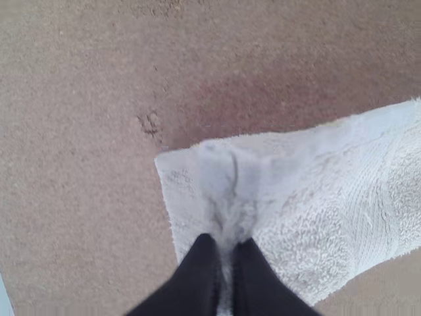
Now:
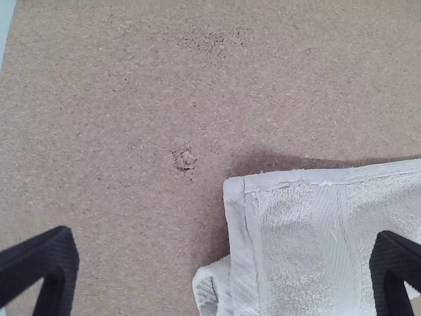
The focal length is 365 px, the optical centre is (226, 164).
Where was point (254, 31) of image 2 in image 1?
out of view
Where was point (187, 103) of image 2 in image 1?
[147, 67]
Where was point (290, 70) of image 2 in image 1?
[252, 18]
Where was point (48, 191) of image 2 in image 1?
[29, 172]
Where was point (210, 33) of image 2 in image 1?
out of view
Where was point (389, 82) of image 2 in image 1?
[369, 18]
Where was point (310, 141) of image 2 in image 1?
[284, 88]
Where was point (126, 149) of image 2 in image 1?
[94, 121]
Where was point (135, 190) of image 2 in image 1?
[107, 159]
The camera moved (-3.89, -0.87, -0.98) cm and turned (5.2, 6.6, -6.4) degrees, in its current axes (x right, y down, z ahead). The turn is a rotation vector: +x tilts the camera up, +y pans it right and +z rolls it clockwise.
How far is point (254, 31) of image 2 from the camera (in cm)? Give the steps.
Match in image 1: out of view, so can't triangulate
Depth ≈ 20.6 cm
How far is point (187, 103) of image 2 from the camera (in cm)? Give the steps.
Match in image 1: (147, 67)
Lens distortion: too large to triangulate
Depth ≈ 19.9 cm
